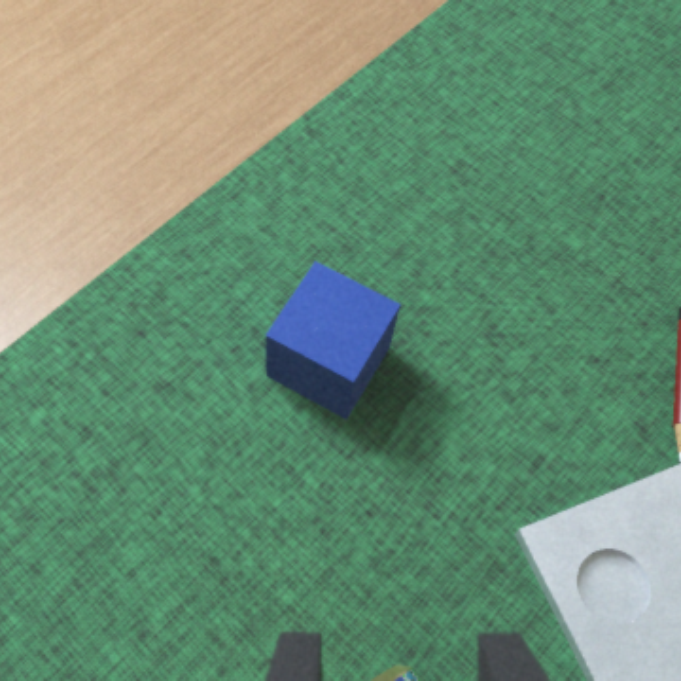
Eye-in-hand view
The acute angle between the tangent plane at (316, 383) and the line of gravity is 0°.
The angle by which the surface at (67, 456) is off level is 0°.
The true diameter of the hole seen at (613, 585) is 36 mm.
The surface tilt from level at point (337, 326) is 0°.
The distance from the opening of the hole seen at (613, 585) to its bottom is 6 mm.
